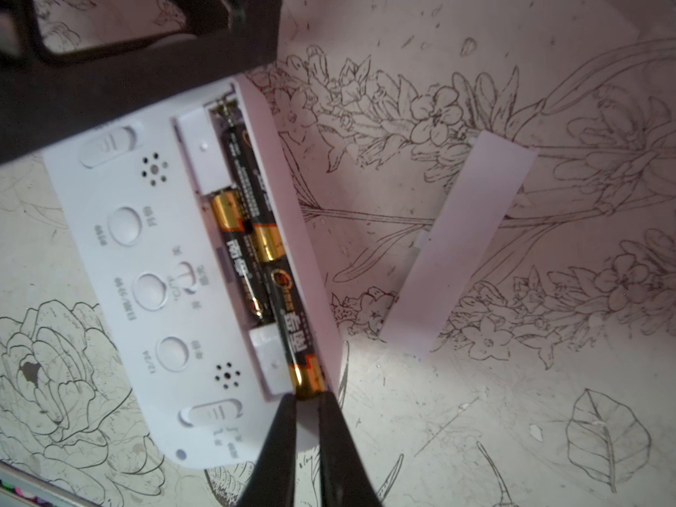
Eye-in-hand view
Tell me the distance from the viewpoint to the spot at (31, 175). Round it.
~14 centimeters
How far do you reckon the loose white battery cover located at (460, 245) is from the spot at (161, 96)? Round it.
~12 centimeters
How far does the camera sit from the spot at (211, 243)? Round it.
~9 centimeters
